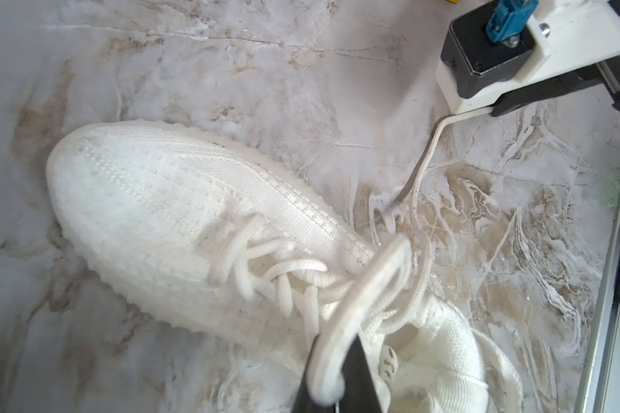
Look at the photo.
A puck slides from the shoe horizontally toward the right border of the image. Will it go over the image's central vertical line?
Yes
Going by the picture, should the shoe be shifted right or left to make it less off-centre?
Right
